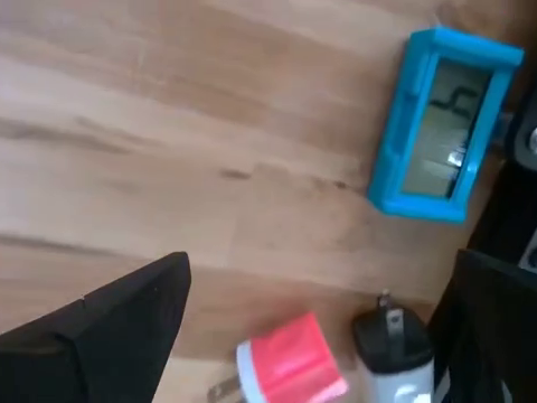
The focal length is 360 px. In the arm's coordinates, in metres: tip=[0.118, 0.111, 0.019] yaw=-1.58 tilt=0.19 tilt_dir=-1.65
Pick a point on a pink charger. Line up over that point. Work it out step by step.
Pink charger: pixel (291, 358)
Spot straight below the gripper: (305, 216)
Offset right in the image ≈ -0.010 m
Offset up in the image ≈ -0.047 m
Image right, in the arm's axes = (cos(yaw), sin(yaw)) = (cos(-1.58), sin(-1.58)) = (-0.009, -1.000)
Image up, in the arm's axes = (-sin(yaw), cos(yaw)) = (1.000, -0.009)
Move = offset right × image right + offset up × image up = -0.010 × (-0.009, -1.000) + (-0.047) × (1.000, -0.009) = (-0.047, 0.010) m
Goal = tip + move = (0.118, 0.111) + (-0.047, 0.010) = (0.071, 0.121) m
Distance to move = √((-0.047)² + 0.010²) = 0.048 m
Lined up before moving (within 0.02 m)? 0.048 ≥ 0.02, so no
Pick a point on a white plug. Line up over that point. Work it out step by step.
White plug: pixel (392, 340)
Spot straight below the gripper: (305, 216)
Offset right in the image ≈ 0.031 m
Offset up in the image ≈ -0.048 m
Image right, in the arm's axes = (cos(yaw), sin(yaw)) = (cos(-1.58), sin(-1.58)) = (-0.009, -1.000)
Image up, in the arm's axes = (-sin(yaw), cos(yaw)) = (1.000, -0.009)
Move = offset right × image right + offset up × image up = 0.031 × (-0.009, -1.000) + (-0.048) × (1.000, -0.009) = (-0.048, -0.031) m
Goal = tip + move = (0.118, 0.111) + (-0.048, -0.031) = (0.070, 0.080) m
Distance to move = √((-0.048)² + (-0.031)²) = 0.057 m
Lined up before moving (within 0.02 m)? 0.057 ≥ 0.02, so no
